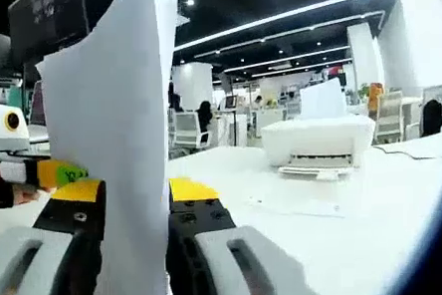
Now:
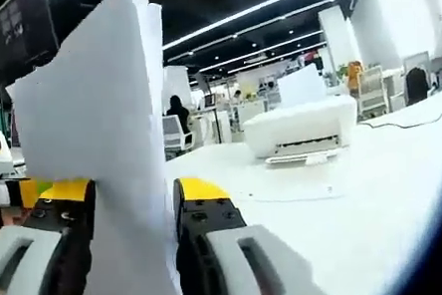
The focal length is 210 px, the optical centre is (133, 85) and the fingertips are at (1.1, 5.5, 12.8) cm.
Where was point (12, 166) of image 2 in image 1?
[28, 143]
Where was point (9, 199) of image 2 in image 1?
[25, 177]
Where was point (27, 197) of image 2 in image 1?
[44, 177]
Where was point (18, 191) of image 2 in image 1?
[35, 171]
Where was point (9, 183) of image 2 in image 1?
[27, 162]
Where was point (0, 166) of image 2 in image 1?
[16, 143]
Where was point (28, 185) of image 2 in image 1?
[46, 165]
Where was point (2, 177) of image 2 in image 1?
[17, 154]
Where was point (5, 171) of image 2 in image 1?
[20, 148]
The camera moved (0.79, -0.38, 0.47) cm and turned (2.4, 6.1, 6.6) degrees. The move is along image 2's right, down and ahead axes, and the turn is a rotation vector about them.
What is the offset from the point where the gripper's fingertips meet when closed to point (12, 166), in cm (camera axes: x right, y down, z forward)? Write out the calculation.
Same point in image 1: (28, 143)
Lens distortion: too large to triangulate
Depth: about 23.6 cm
Right of the camera: about -16.4 cm
Down from the camera: about 11.0 cm
From the fingertips = (right, down, depth) - fingertips = (-16.4, 11.0, 23.6) - (1.1, 5.5, 12.8) = (-17.5, 5.5, 10.8) cm
Between the fingers? no
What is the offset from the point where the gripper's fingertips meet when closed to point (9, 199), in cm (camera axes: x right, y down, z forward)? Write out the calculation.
Same point in image 1: (25, 177)
Lens distortion: too large to triangulate
Depth: about 15.9 cm
Right of the camera: about -12.3 cm
Down from the camera: about 11.3 cm
From the fingertips = (right, down, depth) - fingertips = (-12.3, 11.3, 15.9) - (1.1, 5.5, 12.8) = (-13.4, 5.8, 3.1) cm
Between the fingers? no
